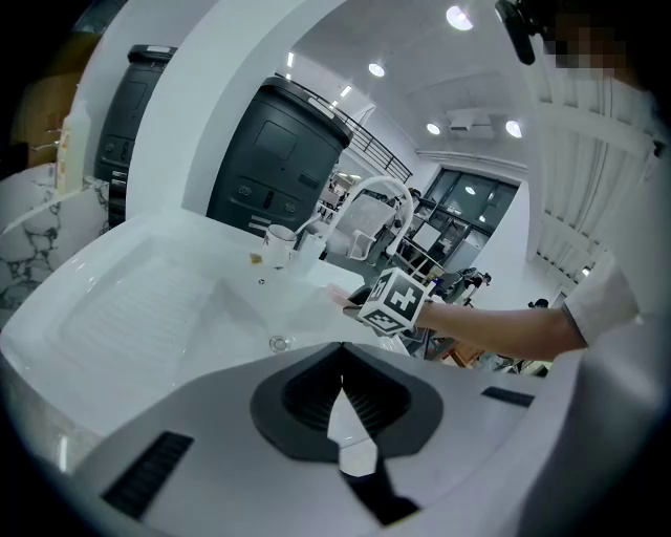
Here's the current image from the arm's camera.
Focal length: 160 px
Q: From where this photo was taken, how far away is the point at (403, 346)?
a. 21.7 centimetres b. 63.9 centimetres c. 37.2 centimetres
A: c. 37.2 centimetres
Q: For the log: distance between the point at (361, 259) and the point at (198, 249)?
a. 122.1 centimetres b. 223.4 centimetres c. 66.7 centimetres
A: a. 122.1 centimetres
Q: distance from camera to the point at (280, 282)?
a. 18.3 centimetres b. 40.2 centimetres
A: b. 40.2 centimetres
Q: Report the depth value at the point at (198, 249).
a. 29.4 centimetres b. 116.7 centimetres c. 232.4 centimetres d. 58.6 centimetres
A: a. 29.4 centimetres
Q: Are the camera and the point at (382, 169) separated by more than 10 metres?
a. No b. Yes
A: a. No
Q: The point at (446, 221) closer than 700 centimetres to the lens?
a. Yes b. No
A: a. Yes
